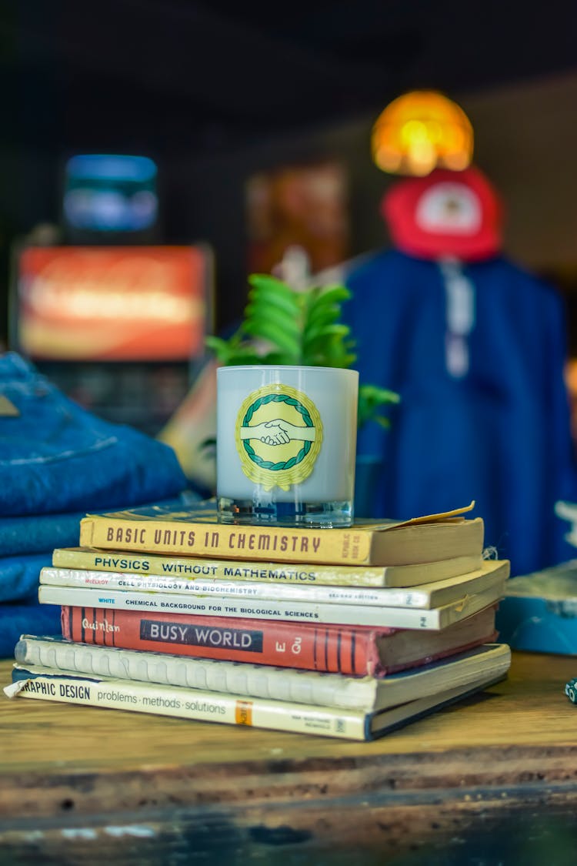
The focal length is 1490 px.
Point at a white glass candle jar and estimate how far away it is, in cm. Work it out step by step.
Position in the image: (285, 445)
Opposite edges: (285, 367), (285, 523)
Span in pixels = 523 − 367 = 156 px
Real span ≈ 9.4 cm
Distance = focal length × real span ÷ span in pixels = 1490 × 9.4 ÷ 156 = 89.8 cm
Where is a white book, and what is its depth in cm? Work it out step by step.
Position in the image: (225, 703)
Opposite edges: (4, 690), (498, 679)
Span in pixels = √((498 − 4)² + (690 − 679)²) = 494 px
Real span ≈ 28.6 cm
Distance = focal length × real span ÷ span in pixels = 1490 × 28.6 ÷ 494 = 86.3 cm
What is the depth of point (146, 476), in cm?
109.5
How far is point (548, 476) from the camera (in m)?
2.004
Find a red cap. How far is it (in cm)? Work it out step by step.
Position in the image: (445, 215)
Opposite edges: (381, 209), (501, 220)
Span in pixels = √((501 − 381)² + (220 − 209)²) = 121 px
Real span ≈ 17.0 cm
Distance = focal length × real span ÷ span in pixels = 1490 × 17.0 ÷ 121 = 209.3 cm
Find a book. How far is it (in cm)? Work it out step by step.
Position in the image: (263, 673)
Opposite edges: (18, 663), (501, 673)
Span in pixels = √((501 − 18)² + (673 − 663)²) = 483 px
Real span ≈ 28.2 cm
Distance = focal length × real span ÷ span in pixels = 1490 × 28.2 ÷ 483 = 87.0 cm
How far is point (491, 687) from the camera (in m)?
0.944
